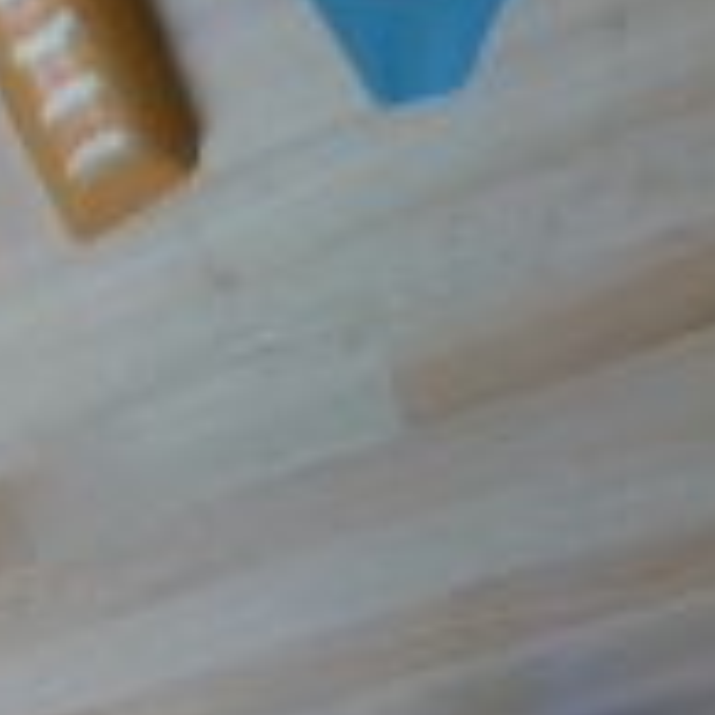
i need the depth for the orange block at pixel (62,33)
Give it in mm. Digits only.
279
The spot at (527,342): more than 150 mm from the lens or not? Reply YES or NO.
YES
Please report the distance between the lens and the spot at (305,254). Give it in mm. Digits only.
337
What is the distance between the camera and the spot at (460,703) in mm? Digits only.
444
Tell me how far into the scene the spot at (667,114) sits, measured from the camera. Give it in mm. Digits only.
316
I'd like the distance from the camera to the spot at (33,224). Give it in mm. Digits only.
329
